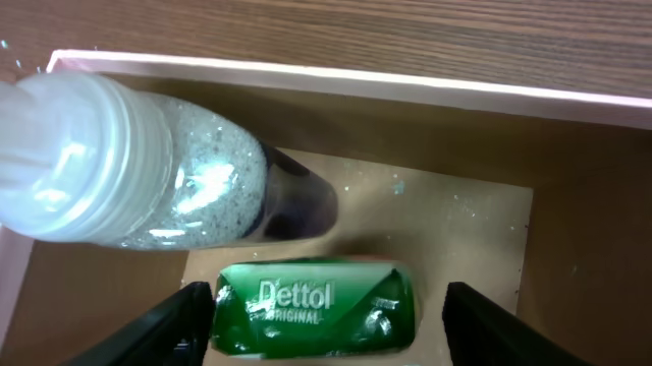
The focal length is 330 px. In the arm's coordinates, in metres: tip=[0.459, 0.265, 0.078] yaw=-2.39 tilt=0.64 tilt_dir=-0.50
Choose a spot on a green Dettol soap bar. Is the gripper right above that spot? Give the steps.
Green Dettol soap bar: at (317, 304)
Going straight down, the gripper lands at: (322, 302)
Error right in the image: about 0.001 m
Error up in the image: about 0.001 m
Image right, in the arm's axes = (cos(yaw), sin(yaw)) = (cos(-2.39), sin(-2.39)) = (-0.731, -0.683)
Image up, in the arm's axes = (-sin(yaw), cos(yaw)) = (0.683, -0.731)
Move = error right * image right + error up * image up = 0.001 * (-0.731, -0.683) + 0.001 * (0.683, -0.731) = (0.000, -0.001) m
Goal = tip + move = (0.459, 0.265) + (0.000, -0.001) = (0.459, 0.264) m
Distance to move = sqrt(0.000^2 + (-0.001)^2) = 0.001 m
Lined up (within 0.02 m)? 0.001 < 0.02, so yes
